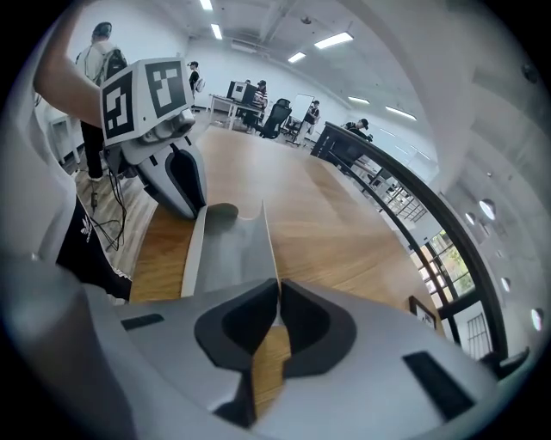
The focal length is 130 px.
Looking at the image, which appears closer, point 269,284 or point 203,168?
point 269,284

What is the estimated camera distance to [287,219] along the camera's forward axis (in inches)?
10.08

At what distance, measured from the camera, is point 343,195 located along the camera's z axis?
0.483 meters

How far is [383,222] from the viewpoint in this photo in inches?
19.41

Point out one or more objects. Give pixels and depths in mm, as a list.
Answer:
- lid [237,252]: 161 mm

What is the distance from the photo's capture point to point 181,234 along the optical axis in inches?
5.95

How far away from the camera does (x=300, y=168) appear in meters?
0.501

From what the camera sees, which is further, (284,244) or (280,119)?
(280,119)

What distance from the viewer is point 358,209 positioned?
455 mm

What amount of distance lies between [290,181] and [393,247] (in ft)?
1.415

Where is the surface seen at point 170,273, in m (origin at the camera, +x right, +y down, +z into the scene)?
(-0.123, 0.065, 0.114)

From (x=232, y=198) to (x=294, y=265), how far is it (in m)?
0.163

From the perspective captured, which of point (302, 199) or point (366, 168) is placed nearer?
point (302, 199)

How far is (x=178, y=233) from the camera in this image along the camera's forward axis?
0.150m

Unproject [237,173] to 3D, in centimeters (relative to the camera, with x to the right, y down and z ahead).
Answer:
(-10.4, -10.7, 30.3)

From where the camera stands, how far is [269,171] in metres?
0.375

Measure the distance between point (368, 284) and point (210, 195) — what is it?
0.356 meters

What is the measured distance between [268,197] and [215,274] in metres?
0.190
